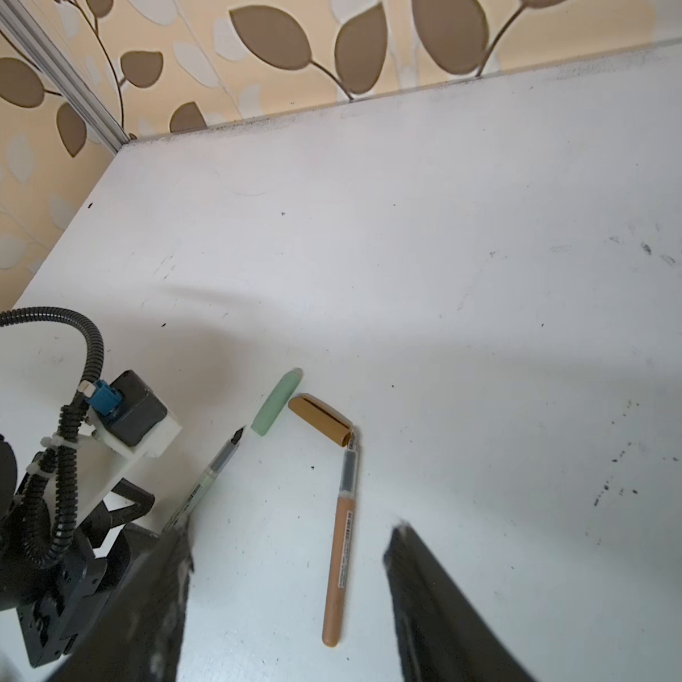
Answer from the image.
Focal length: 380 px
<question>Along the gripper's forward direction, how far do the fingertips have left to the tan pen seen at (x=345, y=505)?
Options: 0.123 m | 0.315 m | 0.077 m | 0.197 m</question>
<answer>0.123 m</answer>
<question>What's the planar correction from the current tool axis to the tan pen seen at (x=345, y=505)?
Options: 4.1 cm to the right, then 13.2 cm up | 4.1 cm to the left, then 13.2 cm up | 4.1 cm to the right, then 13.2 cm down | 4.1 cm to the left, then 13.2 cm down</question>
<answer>4.1 cm to the right, then 13.2 cm down</answer>
